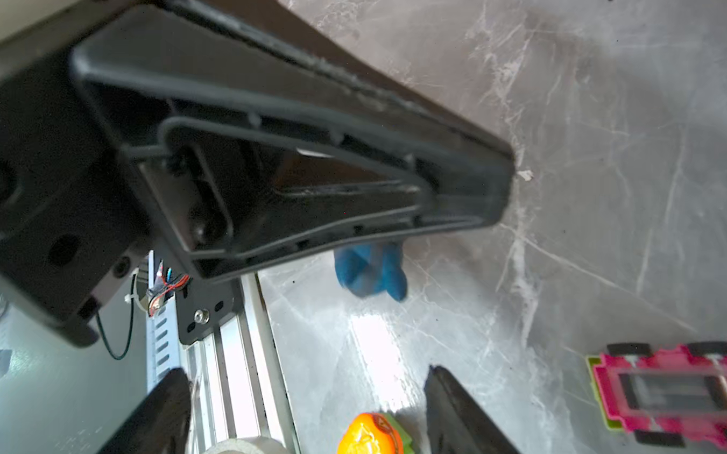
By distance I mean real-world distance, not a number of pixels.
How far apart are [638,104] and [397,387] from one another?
19.1 centimetres

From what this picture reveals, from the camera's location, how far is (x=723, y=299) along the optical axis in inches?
6.99

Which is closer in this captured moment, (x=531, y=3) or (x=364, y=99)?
(x=364, y=99)

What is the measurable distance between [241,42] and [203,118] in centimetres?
1.9

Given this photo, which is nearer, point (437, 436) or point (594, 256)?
point (437, 436)

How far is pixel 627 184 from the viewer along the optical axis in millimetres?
201

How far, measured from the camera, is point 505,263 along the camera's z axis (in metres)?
0.217

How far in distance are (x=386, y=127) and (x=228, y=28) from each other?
0.039 m

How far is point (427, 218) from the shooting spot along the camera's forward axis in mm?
78

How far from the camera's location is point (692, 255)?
0.185 meters

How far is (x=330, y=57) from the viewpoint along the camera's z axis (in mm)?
69

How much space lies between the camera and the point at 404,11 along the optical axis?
0.983 feet

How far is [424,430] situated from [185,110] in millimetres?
203

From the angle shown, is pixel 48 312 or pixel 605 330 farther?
pixel 605 330

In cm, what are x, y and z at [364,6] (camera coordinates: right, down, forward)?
(0.0, -19.5, 32.5)

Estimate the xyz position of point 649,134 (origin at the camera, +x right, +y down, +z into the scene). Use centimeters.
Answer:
(14.0, -4.5, 20.2)

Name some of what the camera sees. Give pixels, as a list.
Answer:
- blue figurine [372,269]

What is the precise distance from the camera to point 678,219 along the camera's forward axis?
0.190 metres
